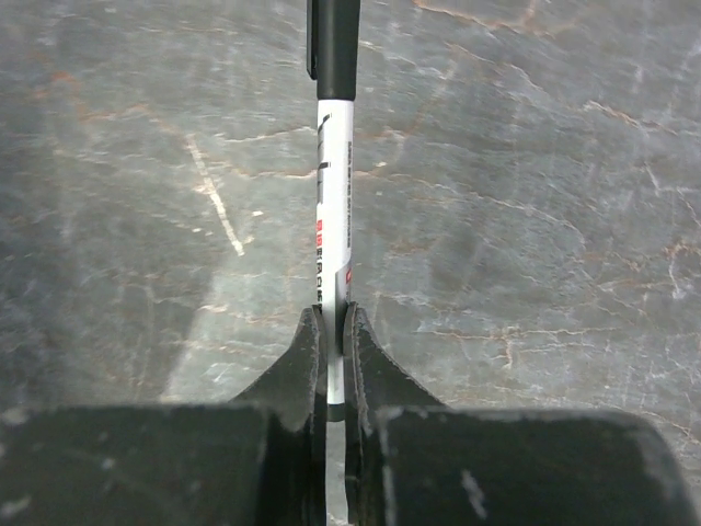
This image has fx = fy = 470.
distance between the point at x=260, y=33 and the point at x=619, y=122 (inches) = 7.1
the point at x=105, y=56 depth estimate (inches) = 9.7
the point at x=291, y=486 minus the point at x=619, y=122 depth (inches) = -6.7
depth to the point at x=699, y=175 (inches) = 8.8
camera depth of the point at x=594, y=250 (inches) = 9.2
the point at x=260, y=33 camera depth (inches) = 9.3
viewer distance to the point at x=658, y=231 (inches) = 9.0
